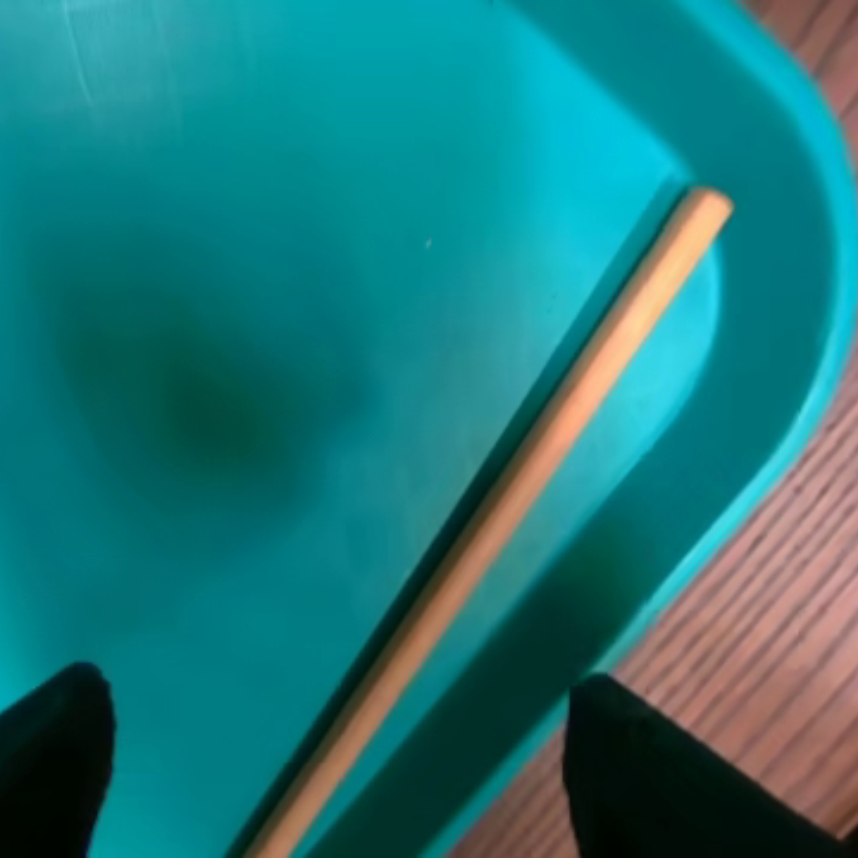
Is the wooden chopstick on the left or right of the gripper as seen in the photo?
right
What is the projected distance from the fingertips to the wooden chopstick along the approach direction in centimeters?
6.0
